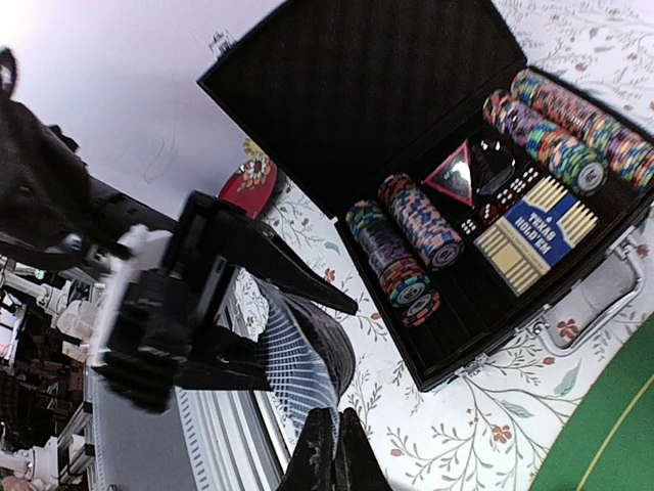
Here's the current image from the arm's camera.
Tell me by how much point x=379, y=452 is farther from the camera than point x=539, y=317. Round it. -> 2in
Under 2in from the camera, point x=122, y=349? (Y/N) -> N
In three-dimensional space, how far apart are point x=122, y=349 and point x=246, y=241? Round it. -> 3in
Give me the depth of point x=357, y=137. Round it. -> 14in
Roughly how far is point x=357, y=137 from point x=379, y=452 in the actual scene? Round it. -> 12in
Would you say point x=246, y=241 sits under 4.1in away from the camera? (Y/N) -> N
